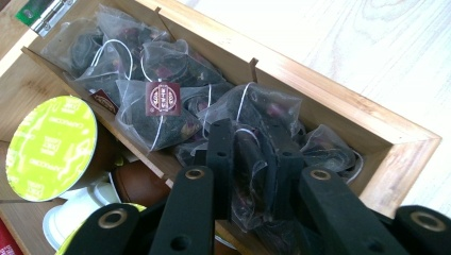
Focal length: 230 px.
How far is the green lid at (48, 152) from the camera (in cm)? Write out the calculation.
Actual size ≈ 5.2 cm
Endpoints: (22, 197), (80, 100)
Apparent size = √((80 - 22)² + (197 - 100)²) = 113 px
Depth = focal length × actual size / apparent size = 230 × 5.2 / 113 = 10.6 cm
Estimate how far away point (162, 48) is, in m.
0.14
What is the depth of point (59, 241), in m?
0.13
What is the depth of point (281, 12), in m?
0.21
